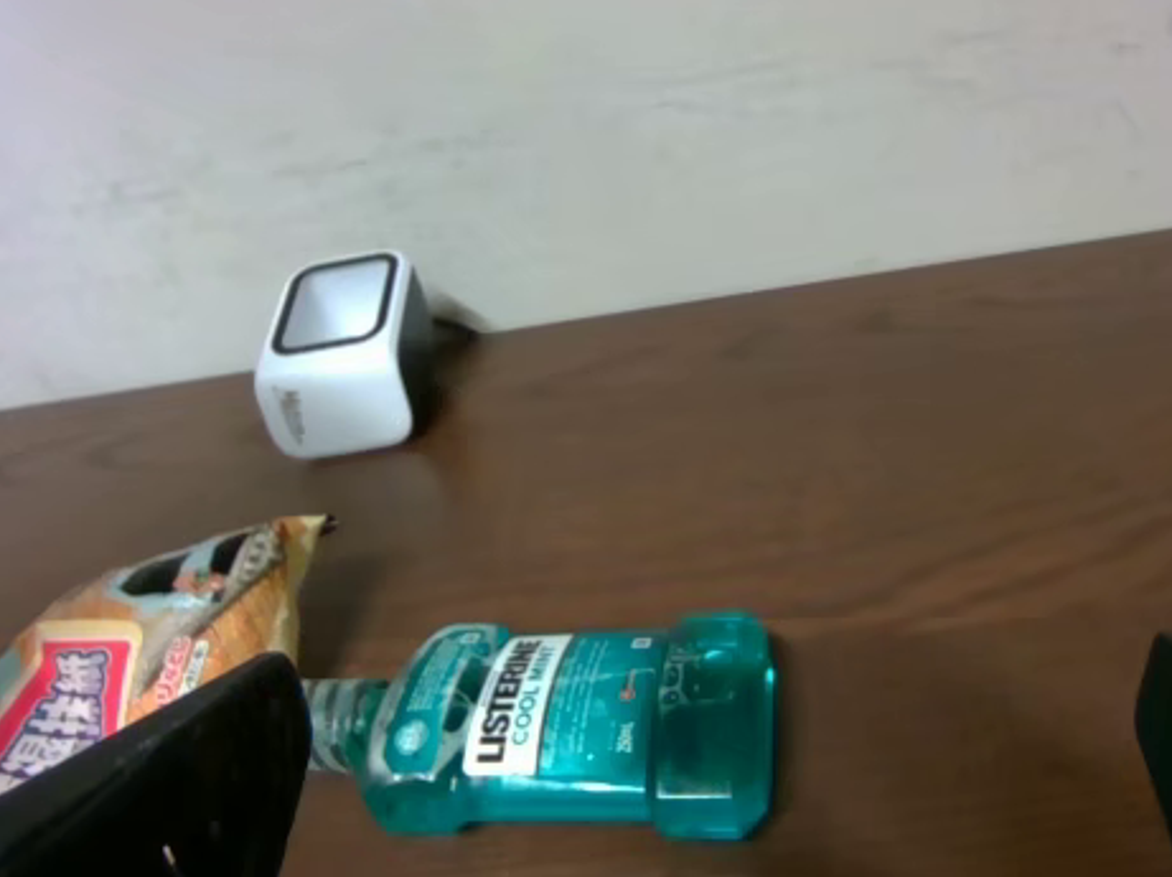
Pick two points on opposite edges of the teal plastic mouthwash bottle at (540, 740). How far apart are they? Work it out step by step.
True size ≈ 5.9 cm
Edge pixels: (540, 636), (540, 819)
Size in the image = 819 - 636 = 183 px
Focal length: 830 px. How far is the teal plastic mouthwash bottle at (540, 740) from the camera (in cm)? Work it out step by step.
Depth = focal length * true size / size in the image = 830 * 5.9 / 183 = 26.8 cm
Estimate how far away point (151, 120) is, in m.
0.542
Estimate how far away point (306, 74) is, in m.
0.527
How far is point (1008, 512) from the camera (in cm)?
35.7
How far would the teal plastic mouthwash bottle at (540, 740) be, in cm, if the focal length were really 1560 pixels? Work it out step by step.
Depth = focal length * true size / size in the image = 1560 * 5.9 / 183 = 50.3 cm
